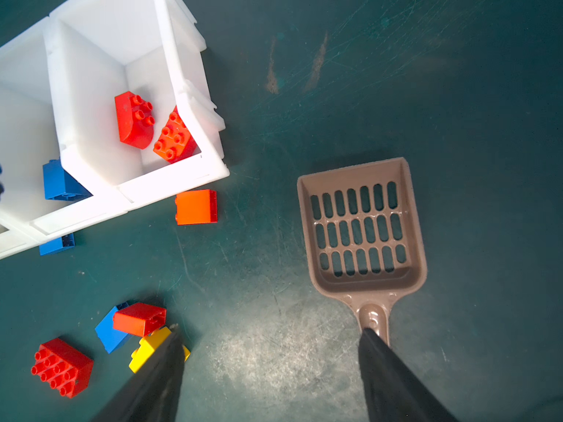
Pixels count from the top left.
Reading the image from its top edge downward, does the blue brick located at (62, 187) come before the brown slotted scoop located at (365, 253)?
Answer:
yes
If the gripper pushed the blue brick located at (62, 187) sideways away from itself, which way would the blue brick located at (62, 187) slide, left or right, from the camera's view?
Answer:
left
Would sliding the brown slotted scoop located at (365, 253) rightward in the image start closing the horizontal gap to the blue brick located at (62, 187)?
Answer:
no
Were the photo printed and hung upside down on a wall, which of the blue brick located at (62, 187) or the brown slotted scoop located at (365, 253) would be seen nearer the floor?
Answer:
the blue brick
